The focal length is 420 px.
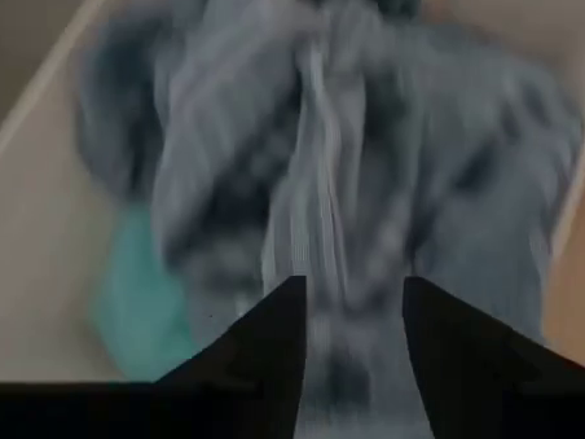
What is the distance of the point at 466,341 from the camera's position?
0.070 m

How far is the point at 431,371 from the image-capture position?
84mm

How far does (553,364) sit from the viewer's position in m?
0.061

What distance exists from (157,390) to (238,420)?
1.4cm

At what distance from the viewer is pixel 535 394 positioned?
52mm

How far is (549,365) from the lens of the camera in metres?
0.060

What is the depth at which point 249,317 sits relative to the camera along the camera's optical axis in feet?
0.262

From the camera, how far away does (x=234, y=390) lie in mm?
47

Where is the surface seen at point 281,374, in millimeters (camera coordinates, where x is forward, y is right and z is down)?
(70, -2, 26)

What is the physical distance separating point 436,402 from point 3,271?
243mm

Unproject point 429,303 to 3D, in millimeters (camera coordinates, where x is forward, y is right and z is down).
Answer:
(87, 29, 18)

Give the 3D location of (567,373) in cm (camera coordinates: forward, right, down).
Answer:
(5.7, 4.0, 2.2)

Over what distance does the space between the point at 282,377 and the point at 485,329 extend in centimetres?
3.7

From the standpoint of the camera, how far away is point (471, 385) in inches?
2.66

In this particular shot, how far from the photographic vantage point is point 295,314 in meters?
0.084
